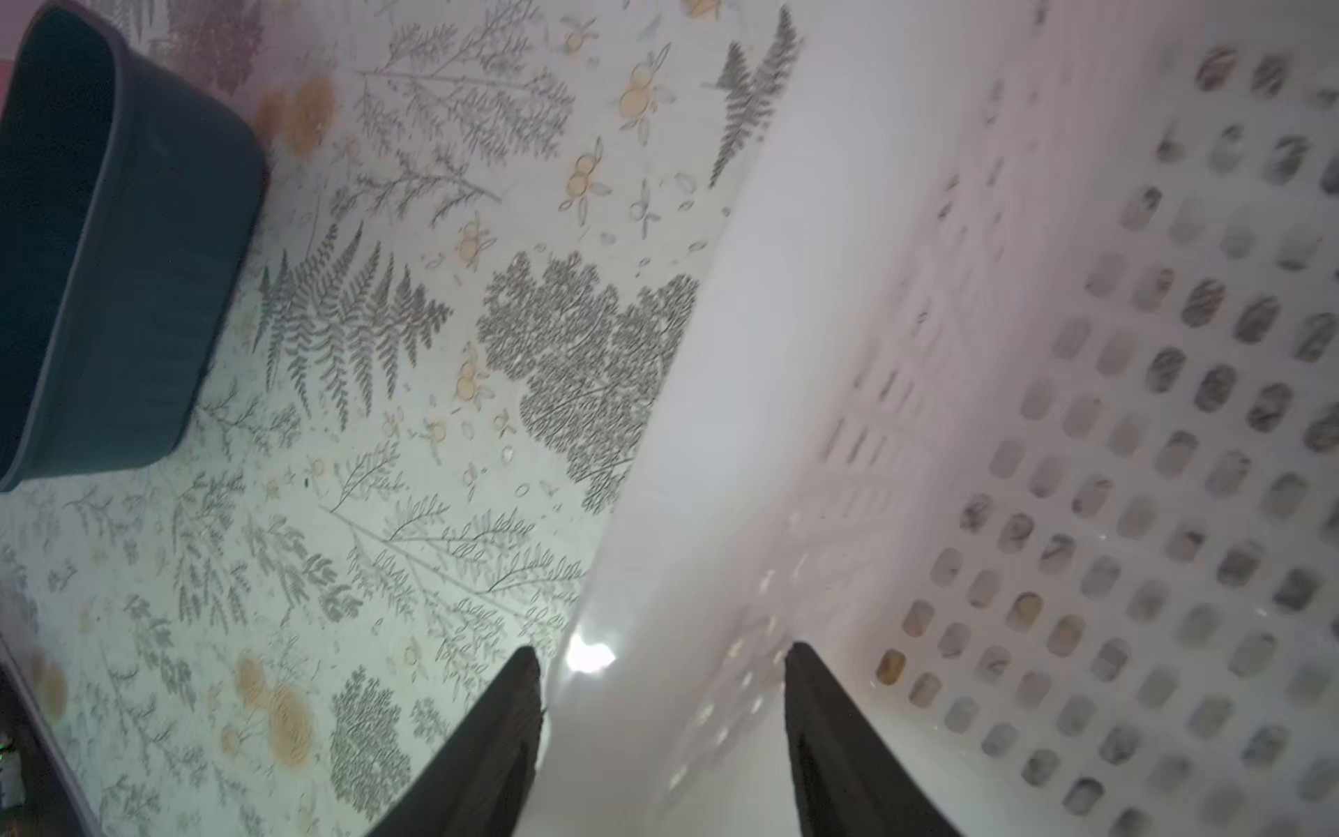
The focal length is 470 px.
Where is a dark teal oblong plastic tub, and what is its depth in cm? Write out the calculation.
Location: (132, 167)
Edge pixels: (132, 51), (132, 466)
Size in the image = 466 - 51 = 415 px
Physical size: about 21.5 cm
Depth = focal length * physical size / size in the image = 470 * 21.5 / 415 = 24.3 cm
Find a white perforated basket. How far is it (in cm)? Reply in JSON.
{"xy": [987, 463], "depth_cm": 13.1}
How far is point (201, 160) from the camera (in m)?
0.248
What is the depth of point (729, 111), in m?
0.170
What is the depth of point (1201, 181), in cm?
11.6
